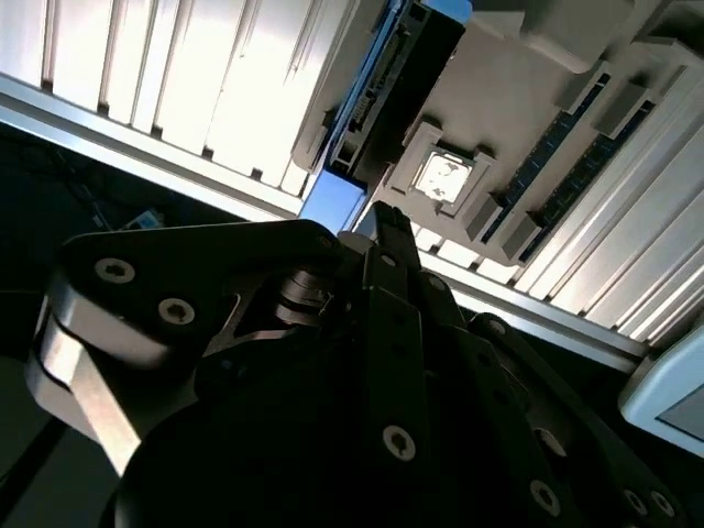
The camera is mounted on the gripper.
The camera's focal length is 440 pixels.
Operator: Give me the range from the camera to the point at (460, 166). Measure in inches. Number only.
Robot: 12.4
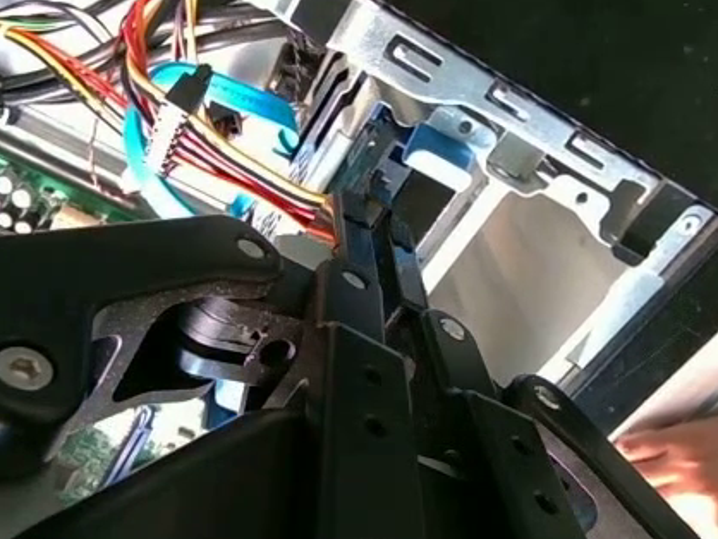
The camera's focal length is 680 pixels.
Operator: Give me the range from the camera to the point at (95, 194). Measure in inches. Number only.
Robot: 12.6
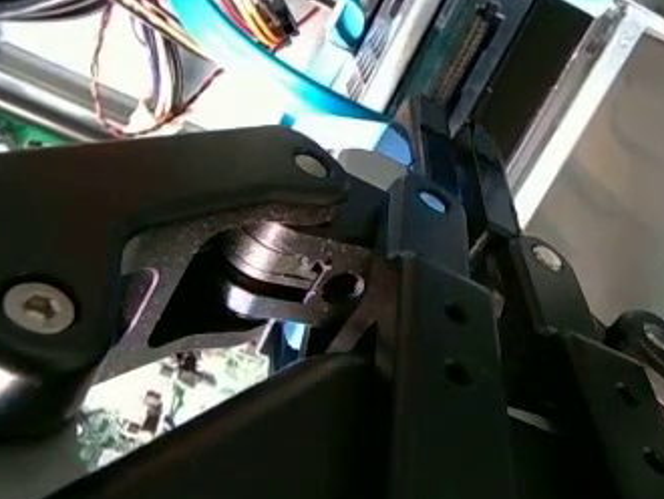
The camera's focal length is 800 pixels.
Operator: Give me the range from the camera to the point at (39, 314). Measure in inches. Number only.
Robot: 2.9
